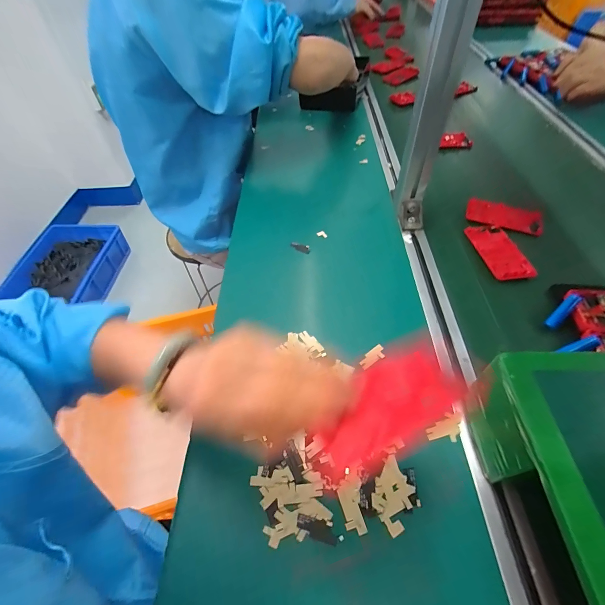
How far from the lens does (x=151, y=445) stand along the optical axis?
929mm

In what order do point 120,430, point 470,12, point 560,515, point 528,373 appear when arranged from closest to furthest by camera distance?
point 560,515 < point 528,373 < point 470,12 < point 120,430

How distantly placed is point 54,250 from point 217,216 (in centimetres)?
125.4

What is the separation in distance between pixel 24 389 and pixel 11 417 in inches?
0.74

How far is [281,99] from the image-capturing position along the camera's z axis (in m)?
0.84

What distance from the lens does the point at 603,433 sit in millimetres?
241

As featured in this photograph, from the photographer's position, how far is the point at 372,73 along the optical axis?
3.176 ft

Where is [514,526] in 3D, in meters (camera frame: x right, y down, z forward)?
(0.201, 0.212, 0.295)

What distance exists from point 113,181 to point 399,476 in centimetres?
195.9

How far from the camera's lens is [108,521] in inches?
10.82

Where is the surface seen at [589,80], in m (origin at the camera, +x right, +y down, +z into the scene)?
(0.672, -0.519, 0.728)

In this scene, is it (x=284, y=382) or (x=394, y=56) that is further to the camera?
(x=394, y=56)

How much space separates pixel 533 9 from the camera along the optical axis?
1165mm

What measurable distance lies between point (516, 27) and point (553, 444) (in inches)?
65.02

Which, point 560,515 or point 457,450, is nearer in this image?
point 560,515

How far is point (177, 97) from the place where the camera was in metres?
0.60

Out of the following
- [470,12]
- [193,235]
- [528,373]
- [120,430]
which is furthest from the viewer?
[120,430]

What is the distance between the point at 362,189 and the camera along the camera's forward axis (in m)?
0.63

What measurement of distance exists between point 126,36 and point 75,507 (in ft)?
2.34

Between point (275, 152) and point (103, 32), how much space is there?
37.3 centimetres

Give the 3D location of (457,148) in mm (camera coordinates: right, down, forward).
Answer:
(347, -345, 696)

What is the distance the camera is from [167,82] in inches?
23.18
